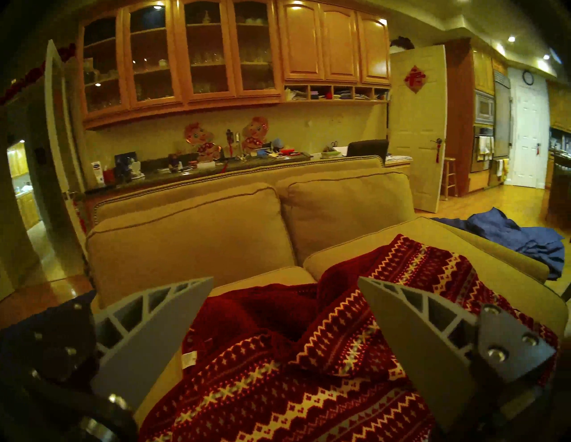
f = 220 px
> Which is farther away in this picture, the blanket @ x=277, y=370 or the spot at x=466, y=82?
the spot at x=466, y=82
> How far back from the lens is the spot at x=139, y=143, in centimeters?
181.6 cm
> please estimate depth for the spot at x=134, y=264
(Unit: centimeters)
58.3 cm
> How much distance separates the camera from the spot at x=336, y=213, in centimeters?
79.7 cm
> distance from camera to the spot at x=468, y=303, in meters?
0.364 m
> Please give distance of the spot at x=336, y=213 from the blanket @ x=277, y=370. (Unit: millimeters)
593 mm
